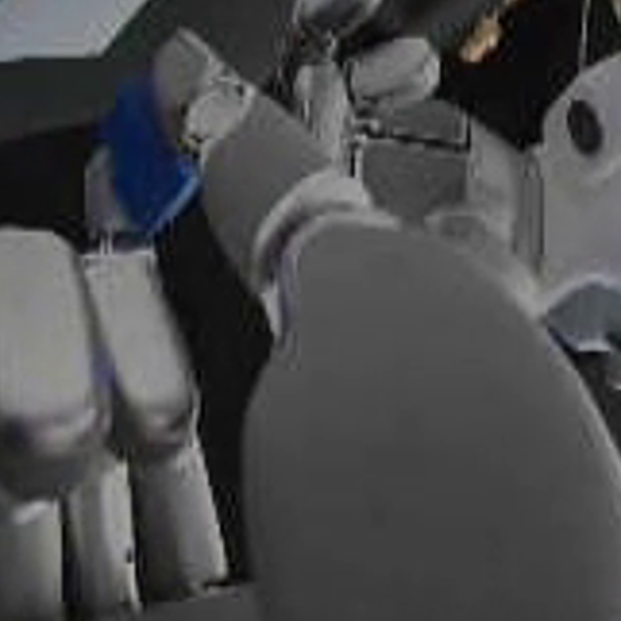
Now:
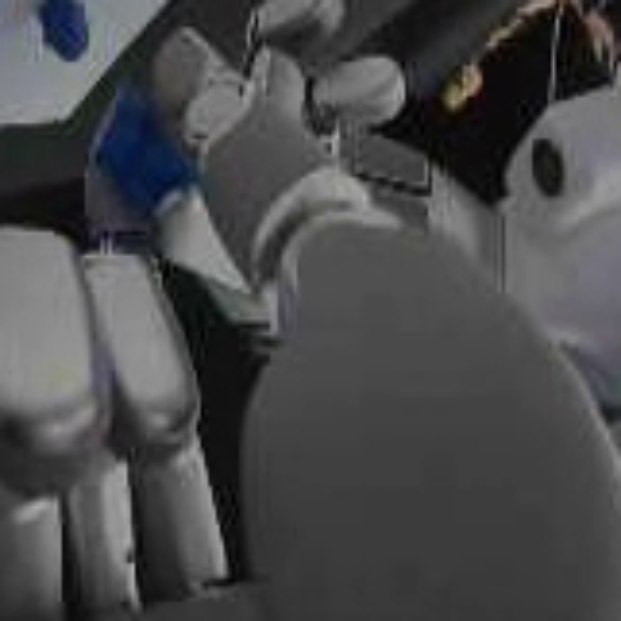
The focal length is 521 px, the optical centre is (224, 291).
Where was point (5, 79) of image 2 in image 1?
[53, 1]
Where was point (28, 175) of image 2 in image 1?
[63, 115]
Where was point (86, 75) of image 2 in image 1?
out of view
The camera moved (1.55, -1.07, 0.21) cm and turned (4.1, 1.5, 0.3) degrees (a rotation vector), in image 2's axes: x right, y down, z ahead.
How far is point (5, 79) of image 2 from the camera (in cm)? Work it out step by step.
Match in image 1: (53, 1)
Lens distortion: too large to triangulate
Depth ≈ 23.8 cm
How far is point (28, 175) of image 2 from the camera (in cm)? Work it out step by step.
Match in image 1: (63, 115)
Lens distortion: too large to triangulate
Depth ≈ 38.4 cm
